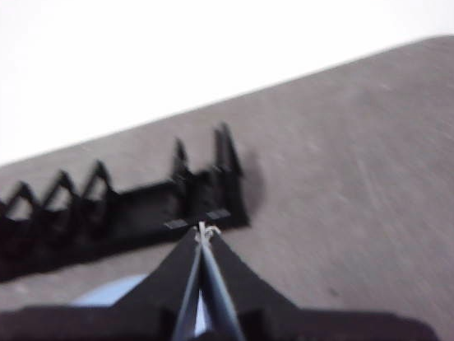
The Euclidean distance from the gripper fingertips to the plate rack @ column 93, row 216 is thirty-six centimetres.
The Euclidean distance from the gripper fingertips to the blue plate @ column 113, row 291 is twenty-nine centimetres.
